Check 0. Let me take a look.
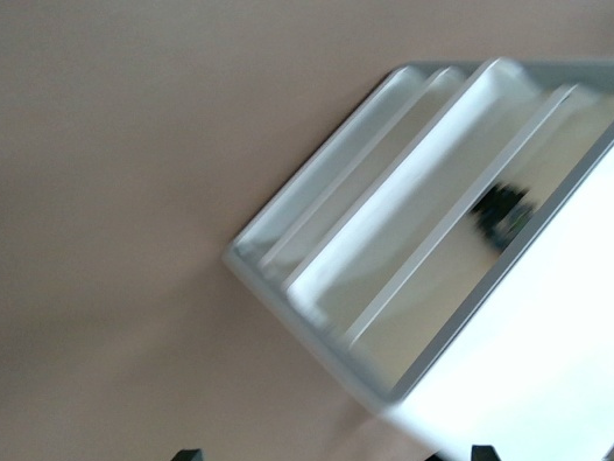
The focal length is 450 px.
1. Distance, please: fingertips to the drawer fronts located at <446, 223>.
19.4 centimeters.
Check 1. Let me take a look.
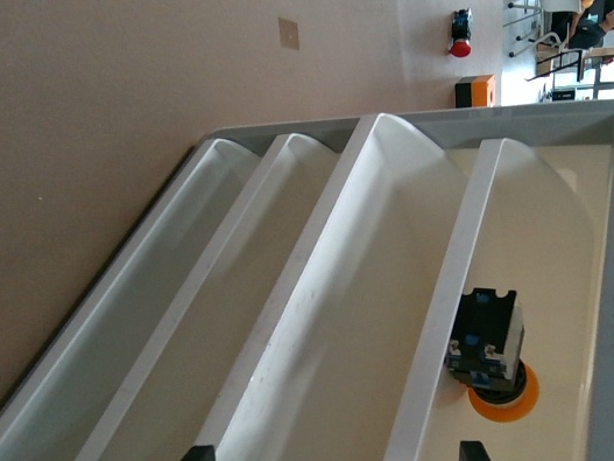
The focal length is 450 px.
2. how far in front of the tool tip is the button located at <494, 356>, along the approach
2.9 centimeters.
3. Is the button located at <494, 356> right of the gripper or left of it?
Right.
